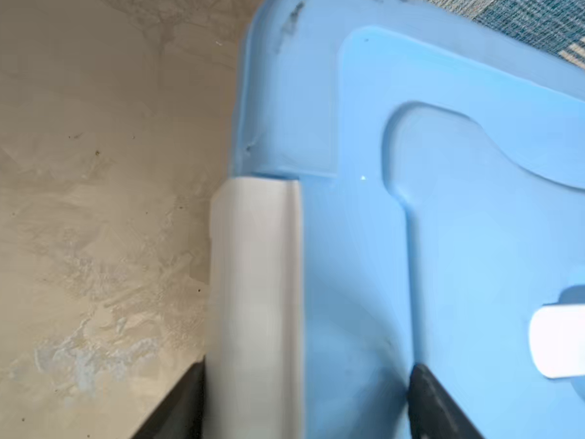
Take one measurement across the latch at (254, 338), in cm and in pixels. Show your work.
Actual span ≈ 2.2 cm
Edge pixels: (209, 338), (302, 338)
Span in pixels = 302 − 209 = 93 px
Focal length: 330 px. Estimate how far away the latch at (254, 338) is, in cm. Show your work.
Depth = focal length × actual span / span in pixels = 330 × 2.2 / 93 = 7.8 cm
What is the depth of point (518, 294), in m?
0.124
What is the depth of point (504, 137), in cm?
13.9
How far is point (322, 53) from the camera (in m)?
0.106
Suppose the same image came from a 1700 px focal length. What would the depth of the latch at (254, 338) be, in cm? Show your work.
Depth = focal length × actual span / span in pixels = 1700 × 2.2 / 93 = 40.2 cm
